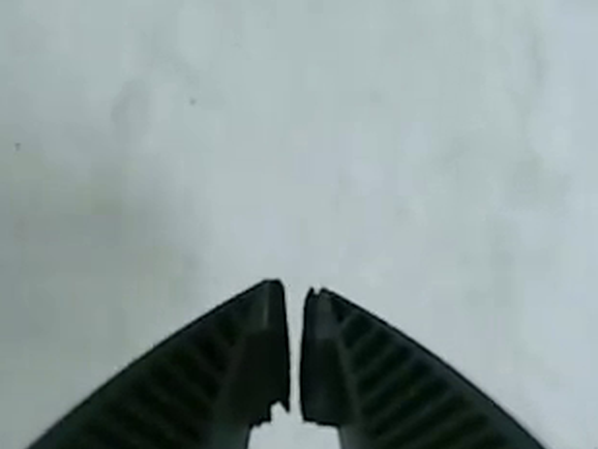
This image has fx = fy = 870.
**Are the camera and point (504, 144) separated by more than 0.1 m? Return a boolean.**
True

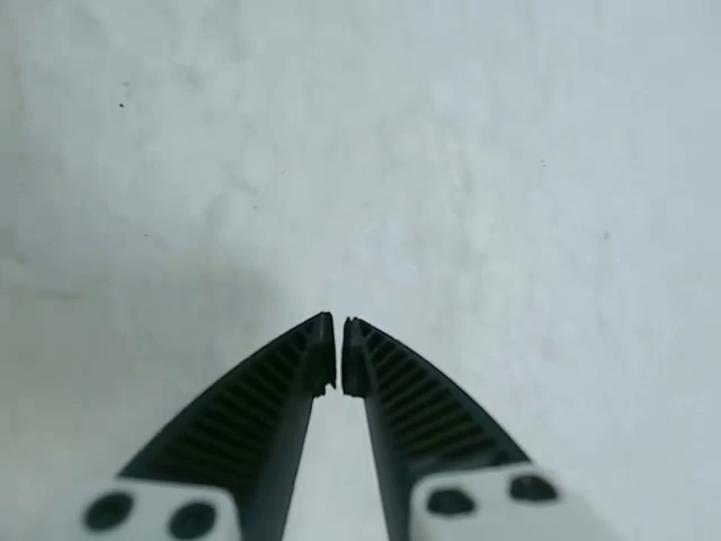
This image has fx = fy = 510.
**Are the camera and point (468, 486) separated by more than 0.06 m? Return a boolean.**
True

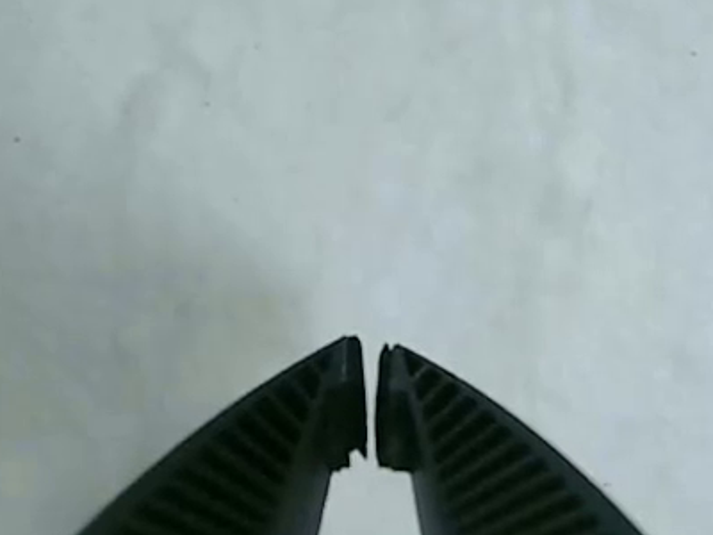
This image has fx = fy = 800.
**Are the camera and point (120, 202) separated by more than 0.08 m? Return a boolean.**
True

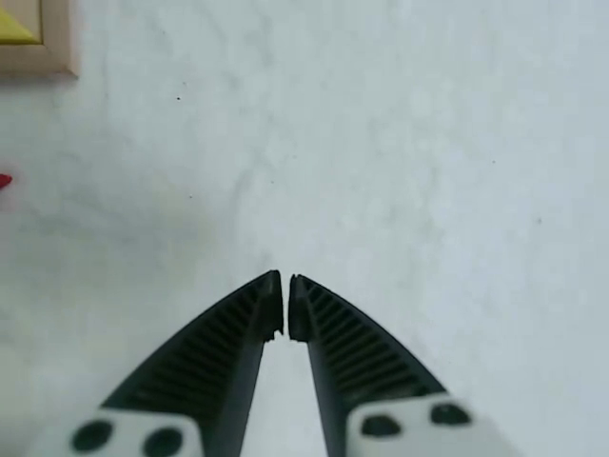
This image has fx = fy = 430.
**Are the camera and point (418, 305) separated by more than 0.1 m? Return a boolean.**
True

